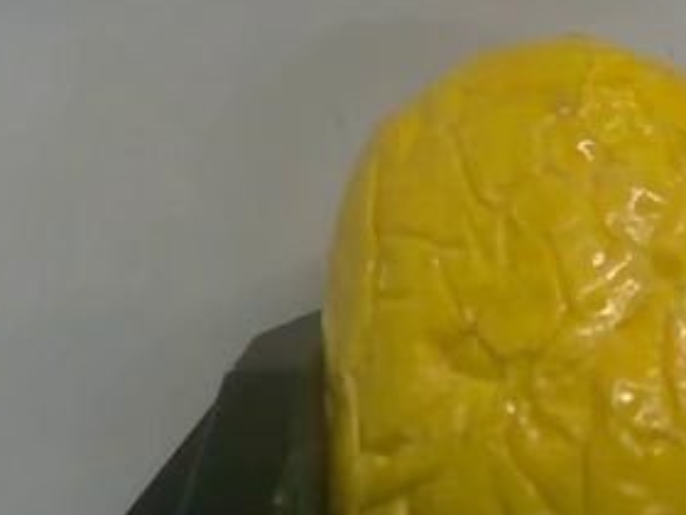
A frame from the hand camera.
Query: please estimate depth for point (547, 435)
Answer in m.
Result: Maybe 0.06 m.
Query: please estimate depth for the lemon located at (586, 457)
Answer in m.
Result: Maybe 0.06 m.
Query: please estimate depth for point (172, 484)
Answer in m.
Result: Maybe 0.07 m.
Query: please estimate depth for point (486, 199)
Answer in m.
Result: Maybe 0.07 m.
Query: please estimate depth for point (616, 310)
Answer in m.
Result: Maybe 0.07 m.
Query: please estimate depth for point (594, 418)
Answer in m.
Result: Maybe 0.06 m.
